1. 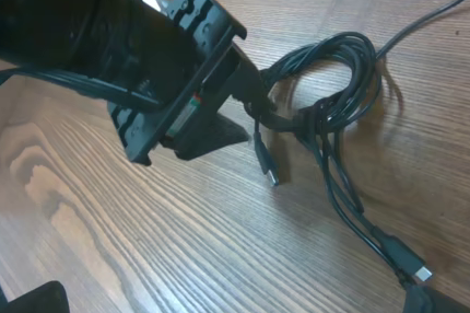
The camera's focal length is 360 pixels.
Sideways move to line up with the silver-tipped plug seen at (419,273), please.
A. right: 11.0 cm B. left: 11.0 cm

A

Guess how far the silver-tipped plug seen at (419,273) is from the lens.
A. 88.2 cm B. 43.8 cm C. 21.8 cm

C

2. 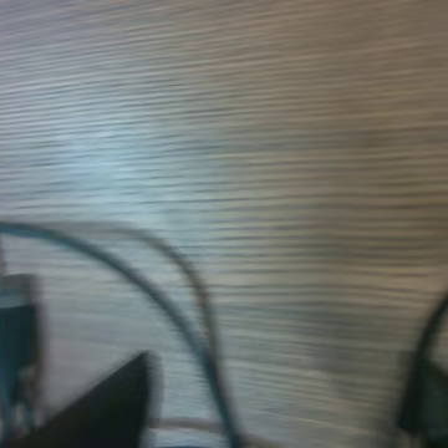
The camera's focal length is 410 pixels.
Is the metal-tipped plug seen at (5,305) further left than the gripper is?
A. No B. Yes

B

